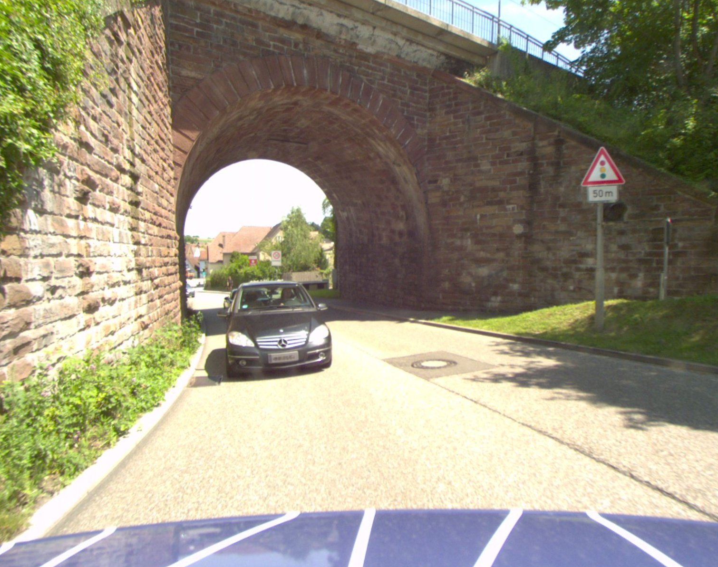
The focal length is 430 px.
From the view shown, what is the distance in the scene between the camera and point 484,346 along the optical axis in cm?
957

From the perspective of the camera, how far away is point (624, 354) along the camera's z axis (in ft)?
24.8

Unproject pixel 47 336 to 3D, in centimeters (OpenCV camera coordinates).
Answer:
(-292, 51, 415)

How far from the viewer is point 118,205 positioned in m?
6.31

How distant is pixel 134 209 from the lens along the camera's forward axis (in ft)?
23.0

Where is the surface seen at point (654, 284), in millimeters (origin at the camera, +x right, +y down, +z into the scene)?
(7912, 28, 11350)

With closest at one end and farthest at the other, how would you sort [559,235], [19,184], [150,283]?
[19,184], [150,283], [559,235]

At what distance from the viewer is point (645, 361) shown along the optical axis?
265 inches

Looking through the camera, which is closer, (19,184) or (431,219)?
(19,184)

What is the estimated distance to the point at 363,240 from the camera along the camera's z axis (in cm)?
2098

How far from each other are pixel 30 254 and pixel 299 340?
12.9 feet

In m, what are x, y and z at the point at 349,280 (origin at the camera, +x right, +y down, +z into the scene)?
(-0.43, -0.13, 22.76)

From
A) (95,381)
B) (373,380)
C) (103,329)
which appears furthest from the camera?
(373,380)

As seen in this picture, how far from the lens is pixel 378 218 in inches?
736

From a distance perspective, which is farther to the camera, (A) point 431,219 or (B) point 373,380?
(A) point 431,219

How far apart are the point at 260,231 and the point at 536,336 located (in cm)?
6822

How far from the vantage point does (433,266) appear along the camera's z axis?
14971mm

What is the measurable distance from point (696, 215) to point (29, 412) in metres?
13.6

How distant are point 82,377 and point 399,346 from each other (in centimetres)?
721

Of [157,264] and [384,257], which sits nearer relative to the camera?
[157,264]

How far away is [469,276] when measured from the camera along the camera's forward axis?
1424 cm

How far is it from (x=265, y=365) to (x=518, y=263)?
30.7 feet

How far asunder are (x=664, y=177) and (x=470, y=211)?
524cm
